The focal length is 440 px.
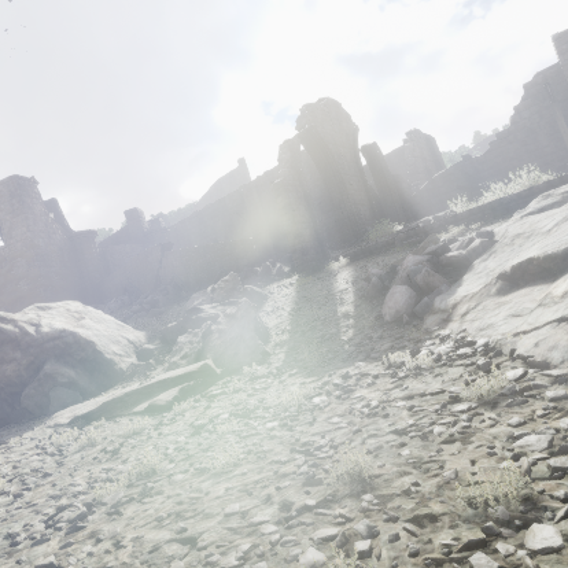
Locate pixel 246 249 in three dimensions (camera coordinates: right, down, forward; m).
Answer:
(-1.82, -1.67, 20.37)

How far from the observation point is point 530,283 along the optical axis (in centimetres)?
644

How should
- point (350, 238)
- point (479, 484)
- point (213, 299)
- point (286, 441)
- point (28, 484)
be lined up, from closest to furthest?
1. point (479, 484)
2. point (286, 441)
3. point (28, 484)
4. point (213, 299)
5. point (350, 238)

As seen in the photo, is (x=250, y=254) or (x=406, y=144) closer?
(x=250, y=254)

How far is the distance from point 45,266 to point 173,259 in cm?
1097

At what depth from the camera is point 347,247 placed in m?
19.8

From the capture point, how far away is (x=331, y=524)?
287cm

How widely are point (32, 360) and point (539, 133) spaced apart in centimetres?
2363

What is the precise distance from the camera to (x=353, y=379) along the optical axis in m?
6.32

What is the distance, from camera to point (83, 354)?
44.0 ft

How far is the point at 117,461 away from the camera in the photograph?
6.03m

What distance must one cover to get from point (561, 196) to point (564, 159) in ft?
44.5

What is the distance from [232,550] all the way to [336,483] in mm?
925

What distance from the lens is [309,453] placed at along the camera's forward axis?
408cm

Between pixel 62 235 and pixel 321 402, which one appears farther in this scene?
pixel 62 235

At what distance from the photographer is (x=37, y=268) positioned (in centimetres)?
2767

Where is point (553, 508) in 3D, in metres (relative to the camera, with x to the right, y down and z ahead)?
(1.40, 1.17, 2.45)

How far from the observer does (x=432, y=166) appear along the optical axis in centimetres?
3295

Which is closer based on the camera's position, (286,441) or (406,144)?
(286,441)

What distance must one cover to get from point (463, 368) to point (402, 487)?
95.4 inches

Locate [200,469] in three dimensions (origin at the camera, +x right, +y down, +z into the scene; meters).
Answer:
(-0.88, 1.92, 4.60)

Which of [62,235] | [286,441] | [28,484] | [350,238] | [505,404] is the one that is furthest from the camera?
[62,235]

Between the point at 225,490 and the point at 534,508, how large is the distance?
2384mm
